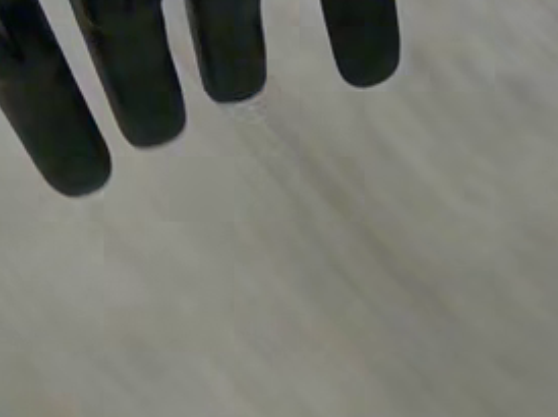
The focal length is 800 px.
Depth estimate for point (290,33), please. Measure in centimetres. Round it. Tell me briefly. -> In camera coordinates, point (290,33) has a depth of 66 centimetres.
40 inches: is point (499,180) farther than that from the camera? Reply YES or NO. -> NO
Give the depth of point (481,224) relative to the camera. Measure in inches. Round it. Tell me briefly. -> In this image, the depth of point (481,224) is roughly 25 inches.
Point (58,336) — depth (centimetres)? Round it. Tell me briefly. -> The estimated depth of point (58,336) from the camera is 58 centimetres.
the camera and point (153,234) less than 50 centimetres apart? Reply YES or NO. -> NO
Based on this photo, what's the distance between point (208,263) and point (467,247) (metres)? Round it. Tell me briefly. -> The estimated distance from point (467,247) to point (208,263) is 0.20 metres.
